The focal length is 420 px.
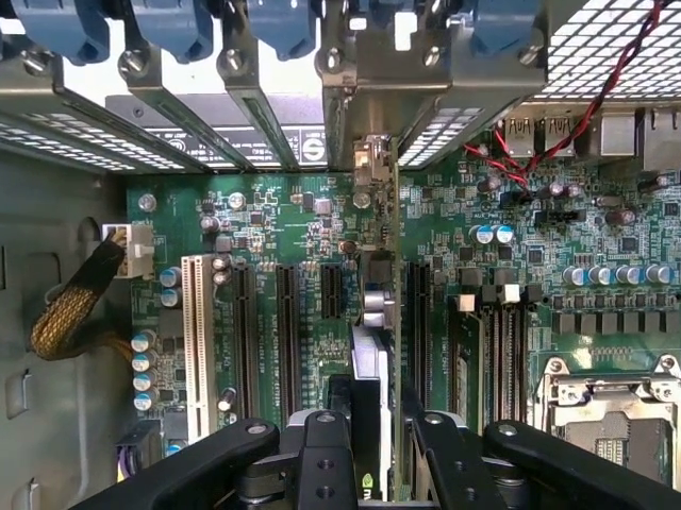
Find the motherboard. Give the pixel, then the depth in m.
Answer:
(310,213), 0.195 m

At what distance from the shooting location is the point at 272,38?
0.255 feet

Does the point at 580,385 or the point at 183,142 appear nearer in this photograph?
the point at 183,142

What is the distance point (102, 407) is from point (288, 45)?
175mm

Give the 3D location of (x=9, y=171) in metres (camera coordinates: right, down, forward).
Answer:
(-0.107, -0.028, 0.135)

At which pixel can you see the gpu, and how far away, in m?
(369, 352), 0.148 m

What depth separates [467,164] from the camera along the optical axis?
0.639 feet

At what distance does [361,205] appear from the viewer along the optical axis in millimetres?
194

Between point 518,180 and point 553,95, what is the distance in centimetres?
3.5

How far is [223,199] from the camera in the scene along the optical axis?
19.4 cm

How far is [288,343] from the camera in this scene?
197 millimetres

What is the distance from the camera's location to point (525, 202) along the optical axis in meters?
0.18

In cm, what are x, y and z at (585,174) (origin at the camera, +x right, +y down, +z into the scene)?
(11.5, -4.0, 19.6)

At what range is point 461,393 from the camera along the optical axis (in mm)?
198

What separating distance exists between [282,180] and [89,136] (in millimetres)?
86

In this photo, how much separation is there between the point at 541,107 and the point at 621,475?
0.13 metres

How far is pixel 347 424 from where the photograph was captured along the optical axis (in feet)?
0.36

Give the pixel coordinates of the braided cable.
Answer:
(75, 308)

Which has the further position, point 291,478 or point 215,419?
point 215,419

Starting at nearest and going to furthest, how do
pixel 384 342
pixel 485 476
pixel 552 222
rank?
pixel 485 476 → pixel 384 342 → pixel 552 222
